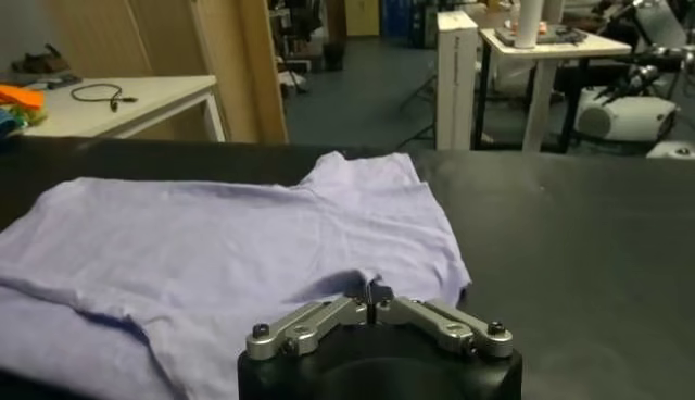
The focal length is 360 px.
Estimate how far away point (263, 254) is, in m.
0.357
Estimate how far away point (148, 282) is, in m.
0.334
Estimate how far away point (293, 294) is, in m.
0.297
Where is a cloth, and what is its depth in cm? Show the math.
Location: (179, 261)
Endpoints: (40, 300), (459, 258)
Apparent size = sqrt((459 - 40)**2 + (300 - 258)**2) = 421 px
Real size ~ 38.1 cm
Depth = focal length * real size / apparent size = 360 * 38.1 / 421 = 32.6 cm
